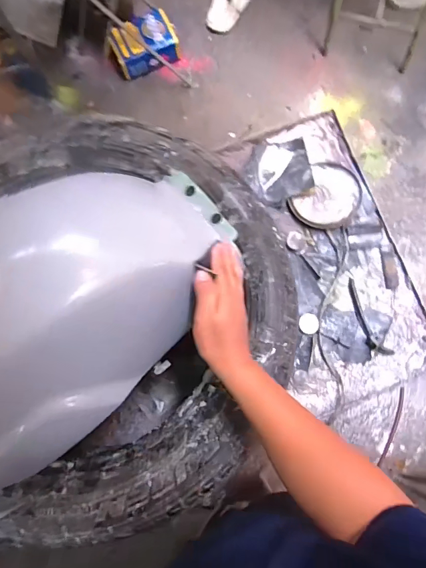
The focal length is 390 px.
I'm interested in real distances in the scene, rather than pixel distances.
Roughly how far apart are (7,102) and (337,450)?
187.3 centimetres

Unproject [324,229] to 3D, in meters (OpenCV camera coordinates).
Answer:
(0.238, -0.110, 0.824)

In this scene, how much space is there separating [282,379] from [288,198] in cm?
44.8

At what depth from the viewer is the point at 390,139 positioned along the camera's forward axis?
165.1cm

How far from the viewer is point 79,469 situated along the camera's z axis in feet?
1.84

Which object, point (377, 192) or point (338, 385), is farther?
point (377, 192)

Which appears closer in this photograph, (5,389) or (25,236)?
(5,389)

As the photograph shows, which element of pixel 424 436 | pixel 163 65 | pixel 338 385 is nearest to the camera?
pixel 338 385

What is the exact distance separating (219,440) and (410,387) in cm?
109.8

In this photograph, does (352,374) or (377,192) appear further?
(377,192)

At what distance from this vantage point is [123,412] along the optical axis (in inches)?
30.60

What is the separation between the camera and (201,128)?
1710 mm

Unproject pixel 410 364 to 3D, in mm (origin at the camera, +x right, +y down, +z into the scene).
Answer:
(392, 160, 715)

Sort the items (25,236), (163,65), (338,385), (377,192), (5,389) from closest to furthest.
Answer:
(5,389) → (25,236) → (338,385) → (377,192) → (163,65)

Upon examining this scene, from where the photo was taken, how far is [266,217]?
2.070ft

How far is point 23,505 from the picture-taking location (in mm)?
537

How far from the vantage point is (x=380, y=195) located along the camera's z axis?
1630 mm

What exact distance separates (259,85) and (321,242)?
3.964 ft

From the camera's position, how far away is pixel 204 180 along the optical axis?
0.64 meters

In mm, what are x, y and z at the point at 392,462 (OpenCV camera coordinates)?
(644, 640, 1251)

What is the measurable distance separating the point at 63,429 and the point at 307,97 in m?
1.67

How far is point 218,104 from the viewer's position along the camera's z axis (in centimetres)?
175.5

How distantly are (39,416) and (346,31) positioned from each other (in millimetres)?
1908
